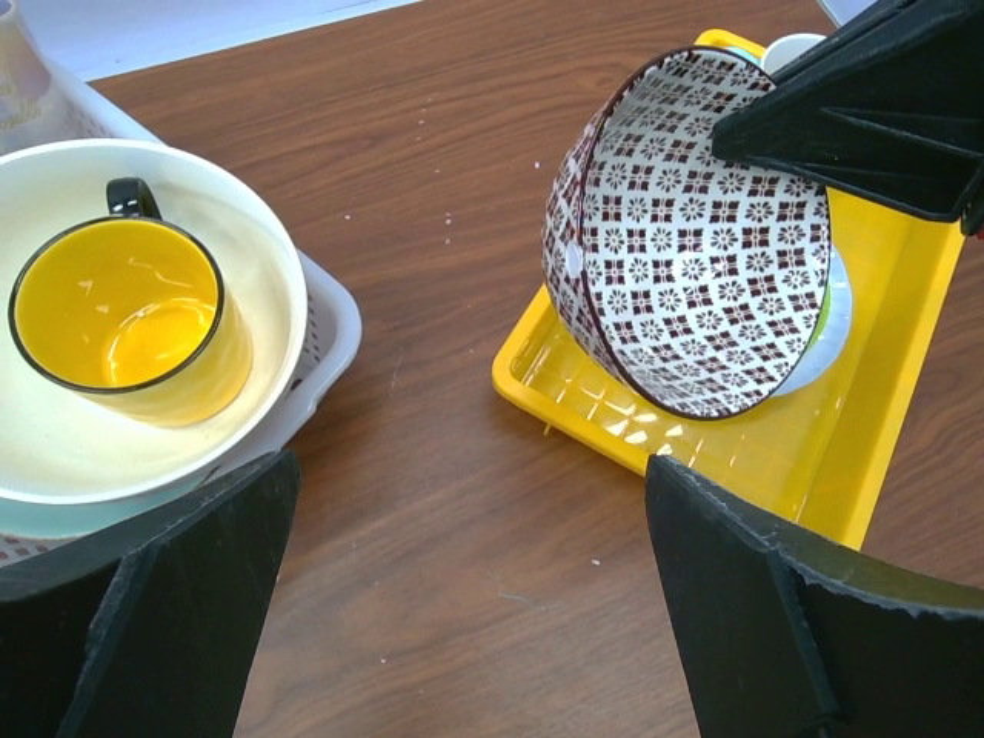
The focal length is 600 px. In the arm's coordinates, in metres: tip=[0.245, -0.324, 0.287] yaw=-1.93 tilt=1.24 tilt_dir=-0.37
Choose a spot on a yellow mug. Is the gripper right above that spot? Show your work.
Yellow mug: at (125, 314)
Spot straight below the gripper: (474, 569)
Gap right in the image ≈ -0.195 m
Gap up in the image ≈ 0.124 m
Image right, in the arm's axes = (cos(yaw), sin(yaw)) = (cos(-1.93), sin(-1.93)) = (-0.352, -0.936)
Image up, in the arm's axes = (-sin(yaw), cos(yaw)) = (0.936, -0.352)
Move = gap right * image right + gap up * image up = -0.195 * (-0.352, -0.936) + 0.124 * (0.936, -0.352) = (0.185, 0.139) m
Target = tip + move = (0.245, -0.324) + (0.185, 0.139) = (0.430, -0.185) m
Distance to move = sqrt(0.185^2 + 0.139^2) = 0.231 m
Lined up (within 0.02 m)? 0.231 >= 0.02, so no
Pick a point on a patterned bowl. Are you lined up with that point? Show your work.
Patterned bowl: at (688, 257)
Spot straight below the gripper: (474, 569)
Gap right in the image ≈ 0.087 m
Gap up in the image ≈ 0.103 m
Image right, in the arm's axes = (cos(yaw), sin(yaw)) = (cos(-1.93), sin(-1.93)) = (-0.352, -0.936)
Image up, in the arm's axes = (-sin(yaw), cos(yaw)) = (0.936, -0.352)
Move = gap right * image right + gap up * image up = 0.087 * (-0.352, -0.936) + 0.103 * (0.936, -0.352) = (0.066, -0.118) m
Target = tip + move = (0.245, -0.324) + (0.066, -0.118) = (0.311, -0.442) m
Distance to move = sqrt(0.066^2 + (-0.118)^2) = 0.135 m
Lined up (within 0.02 m)? 0.135 >= 0.02, so no
